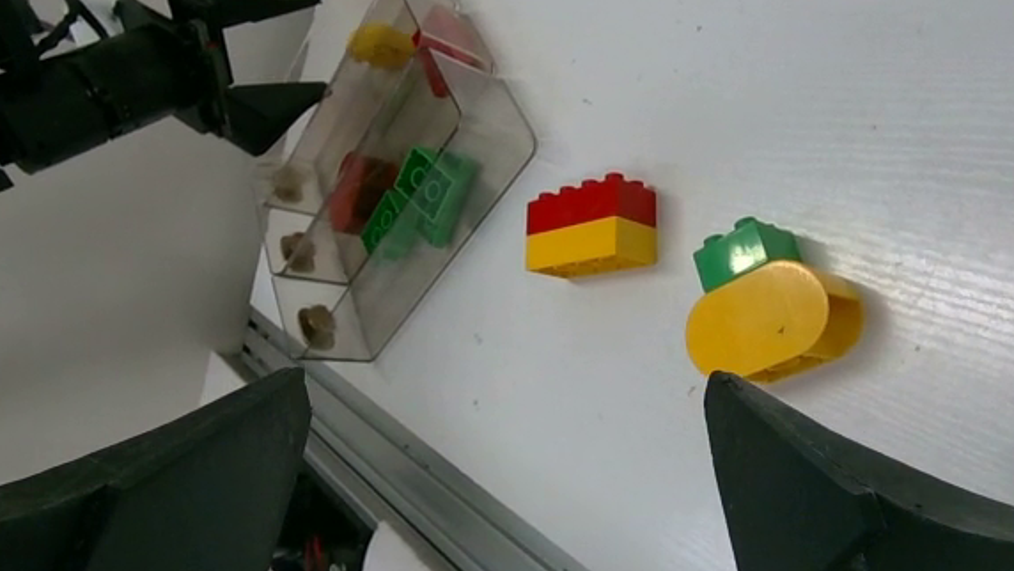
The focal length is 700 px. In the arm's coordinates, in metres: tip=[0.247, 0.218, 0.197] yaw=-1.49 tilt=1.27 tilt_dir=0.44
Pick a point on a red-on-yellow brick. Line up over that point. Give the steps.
Red-on-yellow brick: pixel (592, 229)
Going straight down, the gripper lands at: (868, 422)
Offset right in the image ≈ -0.108 m
Offset up in the image ≈ 0.096 m
Image right, in the arm's axes = (cos(yaw), sin(yaw)) = (cos(-1.49), sin(-1.49)) = (0.081, -0.997)
Image up, in the arm's axes = (-sin(yaw), cos(yaw)) = (0.997, 0.081)
Move = offset right × image right + offset up × image up = -0.108 × (0.081, -0.997) + 0.096 × (0.997, 0.081) = (0.087, 0.115) m
Target = tip + move = (0.247, 0.218) + (0.087, 0.115) = (0.334, 0.333) m
Distance to move = √(0.087² + 0.115²) = 0.144 m
Lined up before moving (within 0.02 m)? 0.144 ≥ 0.02, so no
